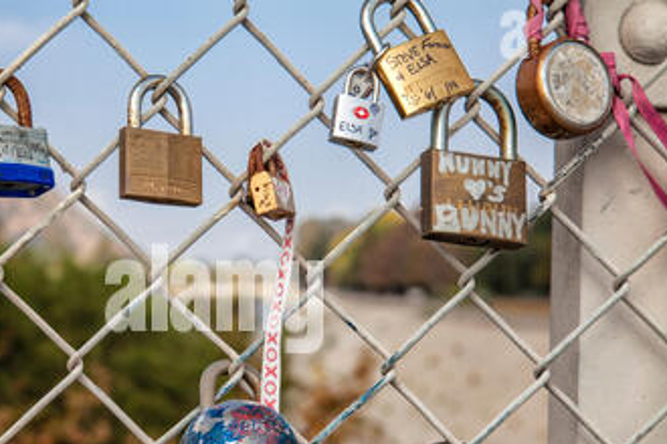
To grasp the padlock located at 475,186, what opening width is needed?
Answer:
4.6cm
What's the distance to the padlock located at 475,186 from the camera position?
Answer:
73.2cm
Need to know how long the padlock located at 475,186 is before moving on.
Answer:
6.8cm
